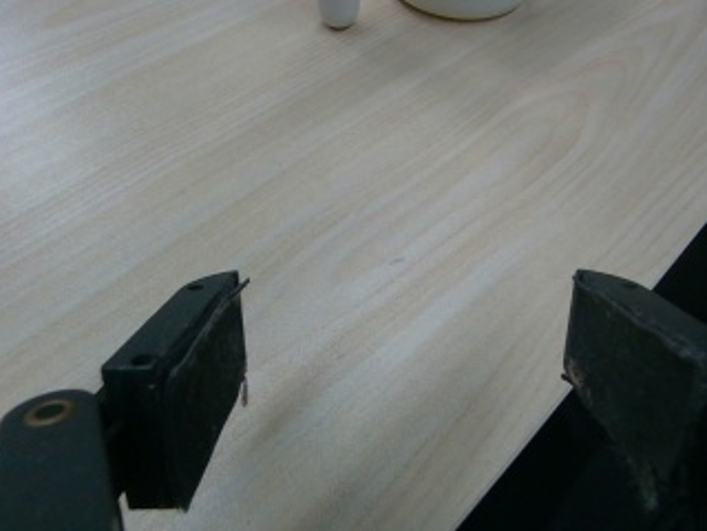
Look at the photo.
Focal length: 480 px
Find which of the spot at (343, 487) and the spot at (363, 178) lies farther from the camera.
Options: the spot at (343, 487) | the spot at (363, 178)
Answer: the spot at (363, 178)
Find which of the spot at (489, 472) and the spot at (286, 109) lies farther from the camera.
Options: the spot at (489, 472) | the spot at (286, 109)
Answer: the spot at (286, 109)
Find which of the spot at (202, 405) and the spot at (409, 226) lies farther from the camera.
Options: the spot at (409, 226) | the spot at (202, 405)
Answer: the spot at (409, 226)
Can you estimate how far the spot at (343, 487) is from the spot at (409, 226)?
Options: 37 mm | 79 mm
Answer: 79 mm
Is the spot at (246, 175) less than 70 mm out from the lens?
Options: No | Yes
Answer: No
